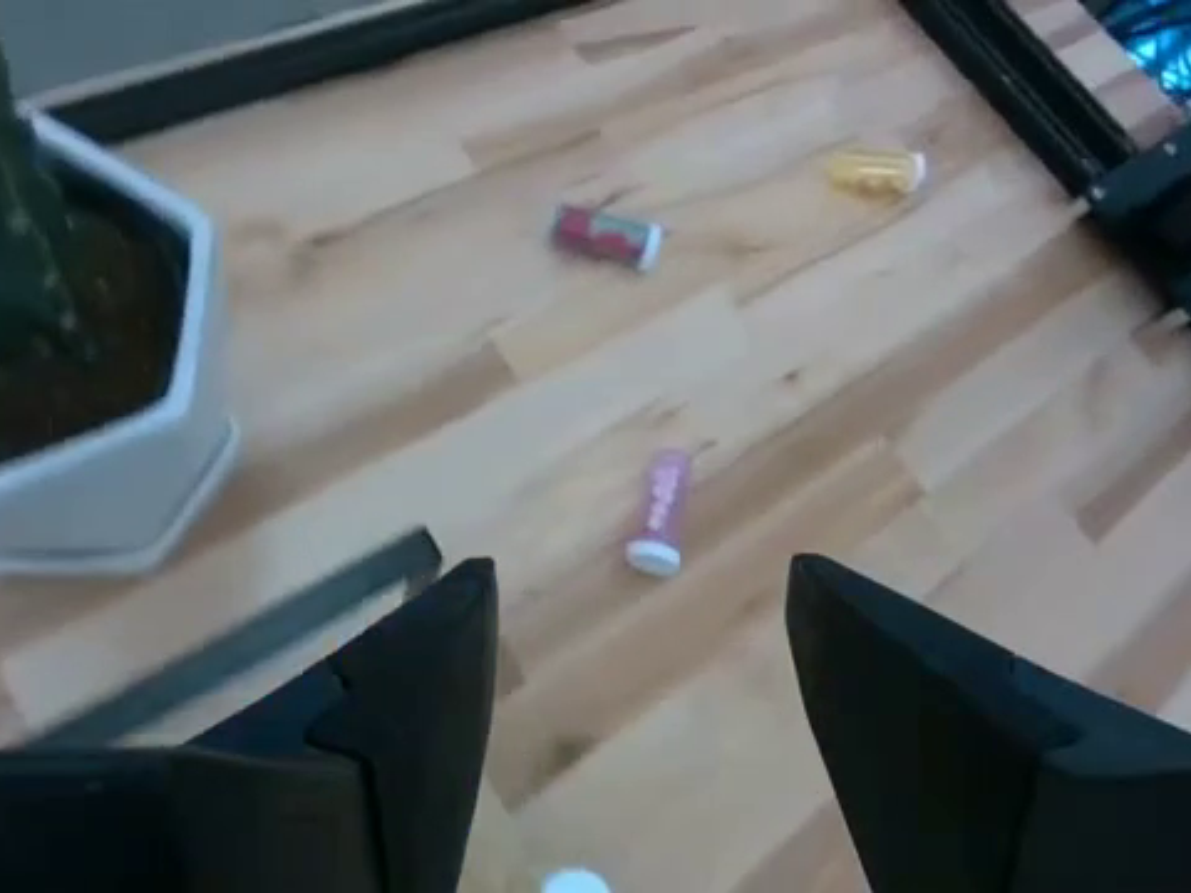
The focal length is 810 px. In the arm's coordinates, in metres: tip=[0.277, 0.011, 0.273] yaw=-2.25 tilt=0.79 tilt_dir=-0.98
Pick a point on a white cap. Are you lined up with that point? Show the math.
White cap: at (651, 556)
Where the gripper would land if it went straight down: (414, 730)
Error right in the image ≈ 0.108 m
Error up in the image ≈ 0.082 m
Image right, in the arm's axes = (cos(yaw), sin(yaw)) = (cos(-2.25), sin(-2.25)) = (-0.628, -0.778)
Image up, in the arm's axes = (-sin(yaw), cos(yaw)) = (0.778, -0.628)
Move = error right × image right + error up × image up = 0.108 × (-0.628, -0.778) + 0.082 × (0.778, -0.628) = (-0.004, -0.136) m
Goal = tip + move = (0.277, 0.011) + (-0.004, -0.136) = (0.273, -0.125) m
Length of the move = √((-0.004)² + (-0.136)²) = 0.136 m
Lined up (within 0.02 m)? 0.136 ≥ 0.02, so no
